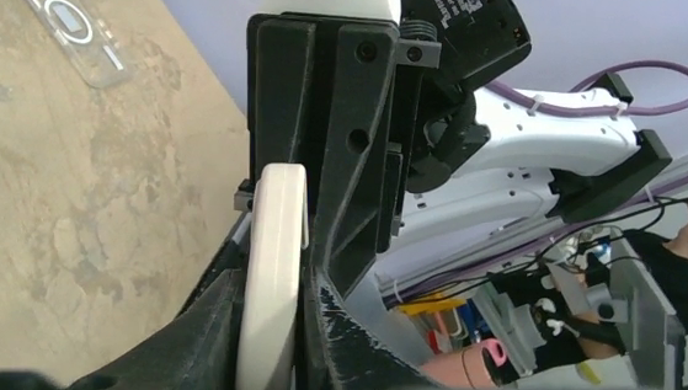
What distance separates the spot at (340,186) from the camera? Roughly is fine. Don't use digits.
nineteen centimetres

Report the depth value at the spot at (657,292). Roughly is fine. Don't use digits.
seventy-three centimetres

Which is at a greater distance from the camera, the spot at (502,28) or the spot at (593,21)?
the spot at (593,21)

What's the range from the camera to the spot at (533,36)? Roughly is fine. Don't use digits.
seventy centimetres

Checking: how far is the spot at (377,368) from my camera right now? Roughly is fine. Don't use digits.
eight centimetres

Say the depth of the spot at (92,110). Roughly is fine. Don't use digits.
fifty centimetres

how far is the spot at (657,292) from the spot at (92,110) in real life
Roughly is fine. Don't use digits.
seventy-three centimetres

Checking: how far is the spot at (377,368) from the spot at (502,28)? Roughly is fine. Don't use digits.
twenty-three centimetres

